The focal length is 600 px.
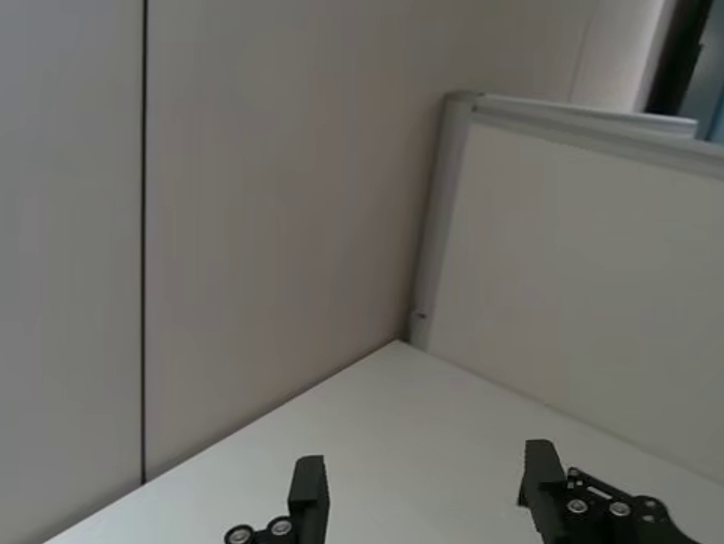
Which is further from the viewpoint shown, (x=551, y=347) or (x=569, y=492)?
(x=551, y=347)

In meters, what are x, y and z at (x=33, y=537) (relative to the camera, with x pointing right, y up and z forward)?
(-0.252, -0.204, 0.473)

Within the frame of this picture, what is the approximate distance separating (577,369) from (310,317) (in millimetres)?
334

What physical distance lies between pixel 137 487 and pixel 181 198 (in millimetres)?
269

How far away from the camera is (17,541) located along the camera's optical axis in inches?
18.18

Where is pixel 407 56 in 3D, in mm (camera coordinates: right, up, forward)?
(52, 244, 668)

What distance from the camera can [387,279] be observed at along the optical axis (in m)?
0.80

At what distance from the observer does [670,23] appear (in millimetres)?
1903

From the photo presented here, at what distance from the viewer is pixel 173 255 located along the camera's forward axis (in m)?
0.50

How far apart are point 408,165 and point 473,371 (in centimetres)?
29.2

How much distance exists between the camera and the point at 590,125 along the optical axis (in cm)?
65.5

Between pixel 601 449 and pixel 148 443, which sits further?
pixel 601 449

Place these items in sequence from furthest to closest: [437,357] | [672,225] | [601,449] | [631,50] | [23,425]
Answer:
[631,50]
[437,357]
[601,449]
[672,225]
[23,425]

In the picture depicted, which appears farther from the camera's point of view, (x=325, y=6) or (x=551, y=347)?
(x=551, y=347)

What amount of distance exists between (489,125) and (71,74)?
1.597ft

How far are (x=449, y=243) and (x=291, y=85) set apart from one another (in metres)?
0.33

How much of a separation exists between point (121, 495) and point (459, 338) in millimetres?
451

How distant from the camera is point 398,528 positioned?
524 millimetres

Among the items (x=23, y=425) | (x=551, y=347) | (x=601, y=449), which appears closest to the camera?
(x=23, y=425)

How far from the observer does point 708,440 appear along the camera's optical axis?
0.65 metres

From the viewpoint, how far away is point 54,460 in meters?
0.47

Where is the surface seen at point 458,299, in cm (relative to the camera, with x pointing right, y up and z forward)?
(13.1, -3.7, 79.4)

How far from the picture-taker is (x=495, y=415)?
2.347 ft
